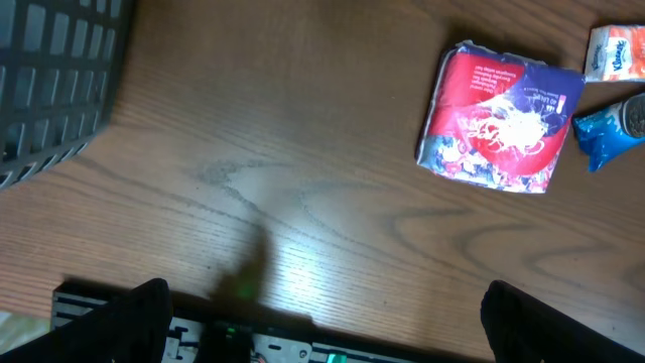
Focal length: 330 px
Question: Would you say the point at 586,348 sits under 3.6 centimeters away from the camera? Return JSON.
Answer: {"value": false}

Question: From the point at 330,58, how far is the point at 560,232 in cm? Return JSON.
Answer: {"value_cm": 35.5}

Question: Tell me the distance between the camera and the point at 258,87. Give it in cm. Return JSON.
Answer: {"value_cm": 33.8}

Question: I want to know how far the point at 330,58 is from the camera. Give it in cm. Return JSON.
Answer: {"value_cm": 33.7}

